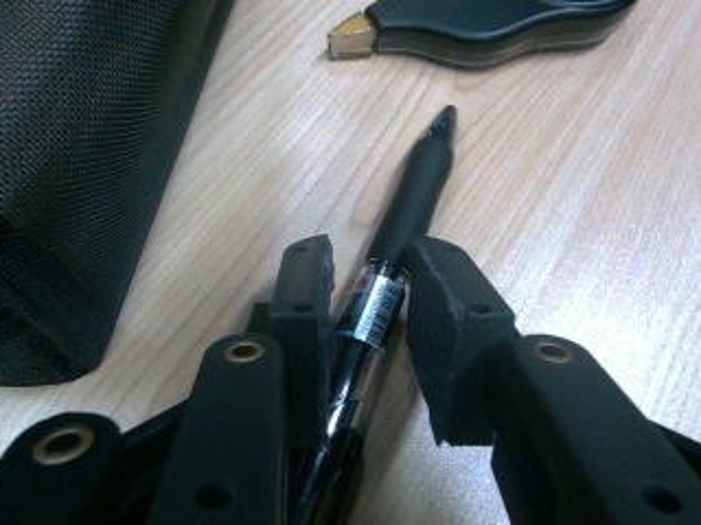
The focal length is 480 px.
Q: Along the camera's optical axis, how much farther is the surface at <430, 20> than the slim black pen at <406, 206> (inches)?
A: Roughly 1.5 in farther from the camera.
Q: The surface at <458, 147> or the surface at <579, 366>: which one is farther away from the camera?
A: Farther: the surface at <458, 147>
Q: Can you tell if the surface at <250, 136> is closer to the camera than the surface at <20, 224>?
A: No.
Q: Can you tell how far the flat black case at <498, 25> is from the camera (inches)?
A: Close to 5.5 in.
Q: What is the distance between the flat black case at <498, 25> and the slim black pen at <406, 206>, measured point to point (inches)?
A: 2.9 in
